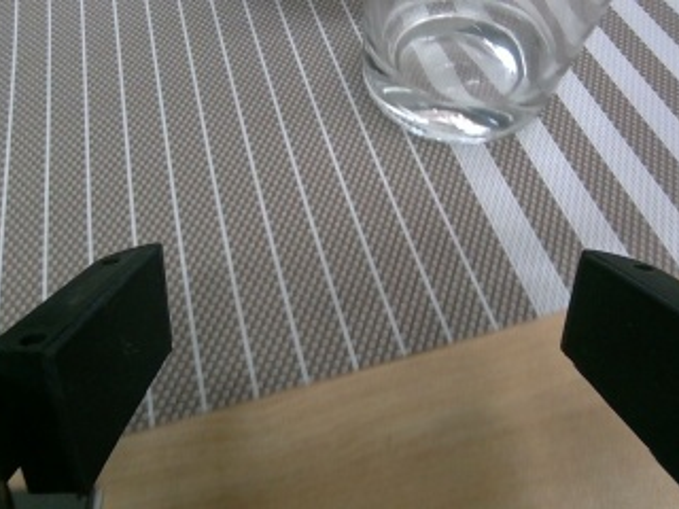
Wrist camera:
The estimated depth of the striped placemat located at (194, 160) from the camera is 5.7 in.
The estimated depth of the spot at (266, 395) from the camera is 4.4 in.
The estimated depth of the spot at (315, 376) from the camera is 4.5 in.
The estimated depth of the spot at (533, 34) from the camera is 7.0 in.
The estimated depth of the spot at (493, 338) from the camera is 4.8 in.
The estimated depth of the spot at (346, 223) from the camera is 5.4 in.
